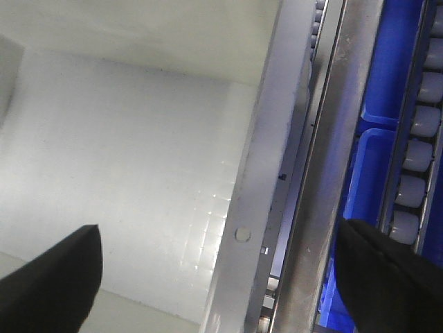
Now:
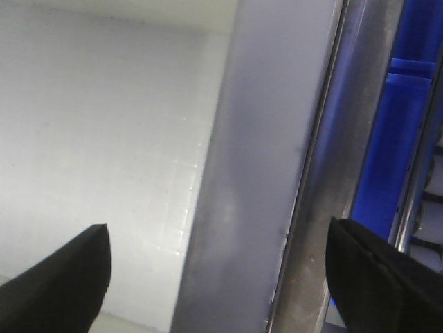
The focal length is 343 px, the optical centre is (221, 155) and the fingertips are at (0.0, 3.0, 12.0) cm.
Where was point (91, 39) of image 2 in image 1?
[144, 86]
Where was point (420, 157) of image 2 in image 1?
[390, 177]
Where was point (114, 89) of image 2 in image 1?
[160, 124]
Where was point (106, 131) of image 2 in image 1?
[151, 155]
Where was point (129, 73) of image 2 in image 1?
[172, 112]
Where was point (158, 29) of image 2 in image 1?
[195, 79]
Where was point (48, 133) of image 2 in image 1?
[104, 155]
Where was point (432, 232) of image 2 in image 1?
[403, 234]
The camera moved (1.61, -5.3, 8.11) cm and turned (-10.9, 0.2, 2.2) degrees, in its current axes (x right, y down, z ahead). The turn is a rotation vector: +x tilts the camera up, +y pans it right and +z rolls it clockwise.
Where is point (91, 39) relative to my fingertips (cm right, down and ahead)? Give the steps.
In image 1: (144, 86)
Lens distortion: small
Without the rotation = (144, 86) rotated by (10.9, -0.2, -2.2) degrees = (134, 18)
Shift in x = 134 - 91 = 43 px
Pixels from centre = 134 - 221 = -87 px
Depth = (focal length * move right - pixels from centre * move ahead) / shift = (343 * 1.61 - (-87) * 8.11) / 43 = (552.23 - (-705.57)) / 43 = 1257.8 / 43 = 29.3 cm
Right of the camera ≈ -11.0 cm
Down from the camera ≈ -9.8 cm
Offset = (right, down, depth) - fingertips = (-11.0, -9.8, 29.3) - (0.0, 3.0, 12.0) = (-11.0, -12.8, 17.3) cm
Would the fingertips close on that exact spot? no
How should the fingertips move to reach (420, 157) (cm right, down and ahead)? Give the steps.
In image 1: (390, 177)
Lens distortion: small
Without the rotation = (390, 177) rotated by (10.9, -0.2, -2.2) degrees = (389, 105)
Shift in y = 105 - 157 = -52 px
Pixels from centre = 105 - 155 = -50 px
Depth = (focal length * move down - pixels from centre * move ahead) / shift = (343 * (-5.3) - (-50) * 8.11) / (-52) = (-1817.9 - (-405.5)) / (-52) = -1412.4 / (-52) = 27.2 cm
Right of the camera ≈ 15.6 cm
Down from the camera ≈ 0.1 cm
Offset = (right, down, depth) - fingertips = (15.6, 0.1, 27.2) - (0.0, 3.0, 12.0) = (15.6, -2.9, 15.2) cm
Would the fingertips close on that exact spot? no
